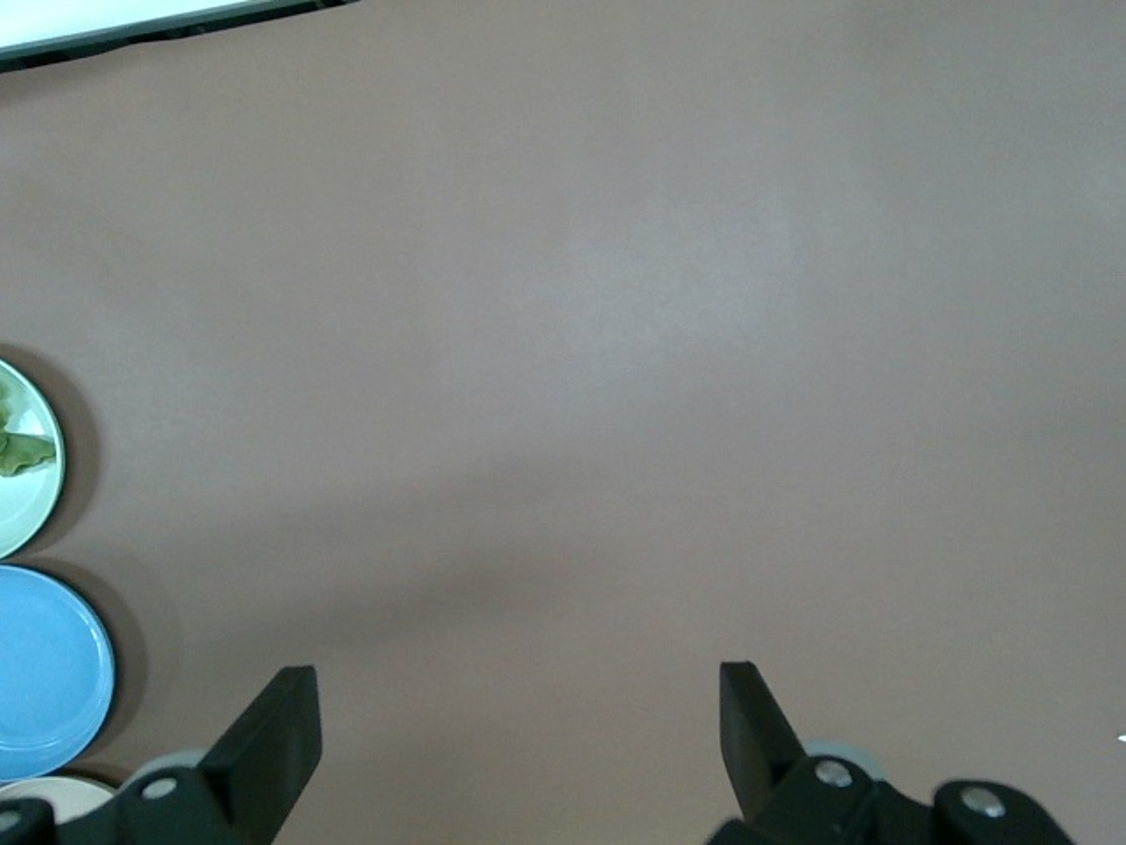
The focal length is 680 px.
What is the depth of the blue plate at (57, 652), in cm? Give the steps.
Real size ≈ 16.9 cm
Opposite edges: (57, 581), (57, 768)
Size in the image = 768 - 581 = 187 px
Distance from the camera = focal length * real size / size in the image = 680 * 16.9 / 187 = 61.5 cm
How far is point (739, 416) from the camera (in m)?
0.624
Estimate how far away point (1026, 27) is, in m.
0.597
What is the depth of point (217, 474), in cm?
62.8
